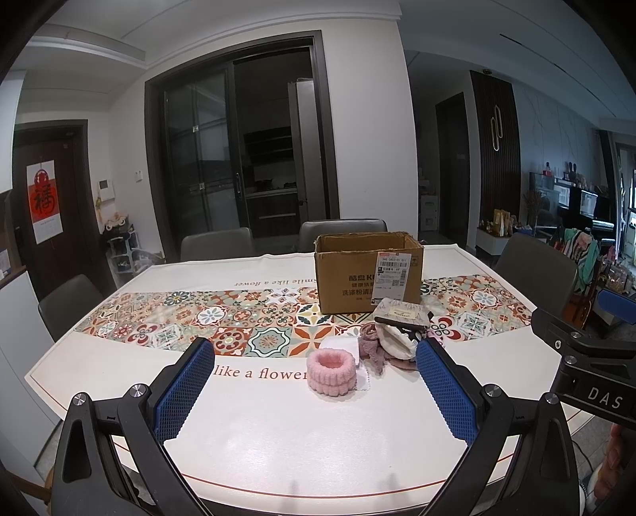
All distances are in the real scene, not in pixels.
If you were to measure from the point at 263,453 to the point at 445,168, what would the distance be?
12.716 ft

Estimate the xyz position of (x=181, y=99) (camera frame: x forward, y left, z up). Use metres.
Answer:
(1.467, 1.142, 1.451)

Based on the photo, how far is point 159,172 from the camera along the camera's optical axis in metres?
1.684

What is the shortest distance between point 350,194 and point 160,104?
186.5cm

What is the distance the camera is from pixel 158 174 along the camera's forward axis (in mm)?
1672

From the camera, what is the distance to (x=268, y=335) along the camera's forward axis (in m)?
0.504

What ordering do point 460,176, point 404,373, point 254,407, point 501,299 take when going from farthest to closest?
point 460,176 > point 501,299 > point 404,373 > point 254,407

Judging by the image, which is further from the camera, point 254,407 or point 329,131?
point 329,131

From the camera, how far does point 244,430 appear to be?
0.288m

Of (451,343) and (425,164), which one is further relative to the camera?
(425,164)

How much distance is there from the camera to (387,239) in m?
0.616

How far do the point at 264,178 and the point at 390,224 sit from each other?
2.743m

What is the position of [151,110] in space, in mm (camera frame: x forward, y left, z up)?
(1410, 1415, 1374)

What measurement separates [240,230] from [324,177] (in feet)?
2.959

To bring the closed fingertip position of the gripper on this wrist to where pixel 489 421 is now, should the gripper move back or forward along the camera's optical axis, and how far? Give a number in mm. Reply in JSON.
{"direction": "back", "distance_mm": 79}

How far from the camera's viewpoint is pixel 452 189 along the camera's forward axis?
9.711ft

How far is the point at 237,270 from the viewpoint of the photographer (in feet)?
2.848

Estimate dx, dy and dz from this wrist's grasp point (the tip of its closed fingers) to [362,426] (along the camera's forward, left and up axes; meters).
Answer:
(0.156, -0.066, -0.184)

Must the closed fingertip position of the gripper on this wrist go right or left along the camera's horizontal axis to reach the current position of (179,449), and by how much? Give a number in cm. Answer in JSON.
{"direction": "left", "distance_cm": 19.8}

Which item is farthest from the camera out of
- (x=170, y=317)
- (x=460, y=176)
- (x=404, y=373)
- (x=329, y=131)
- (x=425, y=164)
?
(x=425, y=164)

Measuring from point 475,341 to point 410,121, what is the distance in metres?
1.583

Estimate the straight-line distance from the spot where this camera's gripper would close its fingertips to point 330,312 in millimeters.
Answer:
428

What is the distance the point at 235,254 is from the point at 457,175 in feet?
10.116

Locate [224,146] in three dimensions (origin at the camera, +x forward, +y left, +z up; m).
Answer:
(1.647, 0.713, 0.968)

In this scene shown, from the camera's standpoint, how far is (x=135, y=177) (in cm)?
162.9

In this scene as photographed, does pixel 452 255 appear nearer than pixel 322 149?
Yes

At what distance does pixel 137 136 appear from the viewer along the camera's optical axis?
4.845ft
